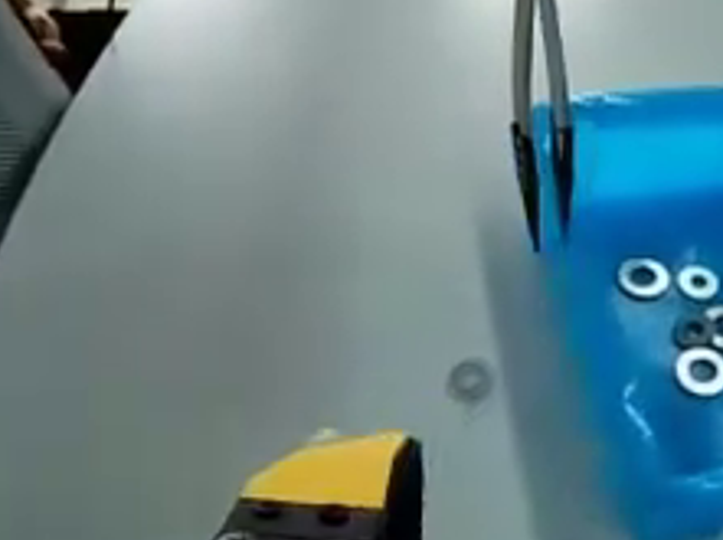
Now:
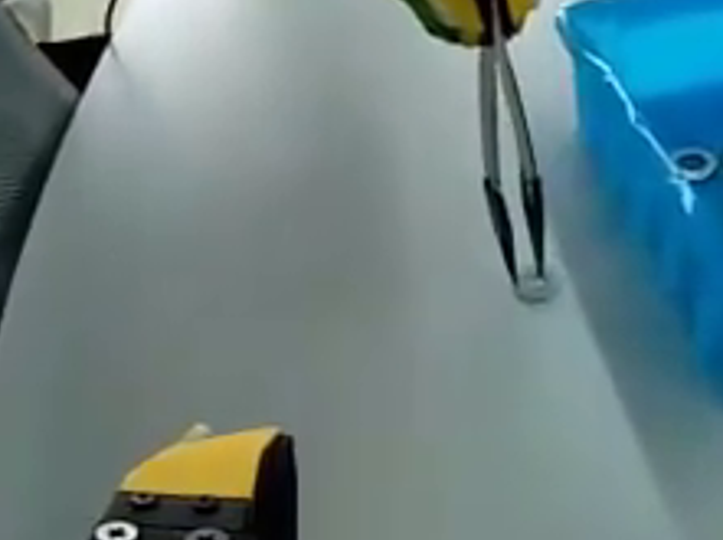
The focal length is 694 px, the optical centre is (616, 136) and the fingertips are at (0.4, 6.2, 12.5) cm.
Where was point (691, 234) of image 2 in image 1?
[626, 356]
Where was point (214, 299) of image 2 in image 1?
[173, 330]
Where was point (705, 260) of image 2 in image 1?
[634, 386]
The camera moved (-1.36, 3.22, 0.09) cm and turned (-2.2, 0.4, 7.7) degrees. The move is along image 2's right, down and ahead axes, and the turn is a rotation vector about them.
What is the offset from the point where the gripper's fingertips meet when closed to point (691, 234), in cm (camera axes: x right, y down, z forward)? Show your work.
In image 1: (626, 356)
Lens distortion: too large to triangulate
Depth ~ 18.3 cm
Right of the camera = (x - centre x) * depth / focal length = (691 - 616) * 18.3 / 694 = 2.0 cm
Down from the camera = (y - centre y) * depth / focal length = (234 - 136) * 18.3 / 694 = 2.6 cm
From the fingertips = (right, down, depth) - fingertips = (2.0, 2.6, 18.3) - (0.4, 6.2, 12.5) = (1.6, -3.6, 5.8) cm
Between the fingers? no
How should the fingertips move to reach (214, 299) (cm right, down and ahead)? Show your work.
In image 1: (173, 330)
Lens distortion: too large to triangulate
Depth ~ 21.4 cm
Right of the camera ~ -14.4 cm
Down from the camera ~ 5.9 cm
From the fingertips = (right, down, depth) - fingertips = (-14.4, 5.9, 21.4) - (0.4, 6.2, 12.5) = (-14.8, -0.3, 8.9) cm
Between the fingers? no
